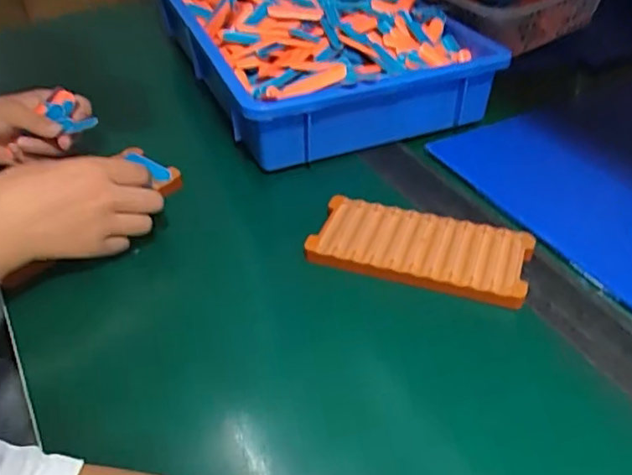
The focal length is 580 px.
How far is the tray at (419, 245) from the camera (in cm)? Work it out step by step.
Endpoints: (305, 239), (528, 287)
True size ≈ 18.6 cm
Size in pixels = √((528 − 305)² + (287 − 239)²) = 228 px
Depth = focal length × true size ÷ size in pixels = 580 × 18.6 ÷ 228 = 47.3 cm
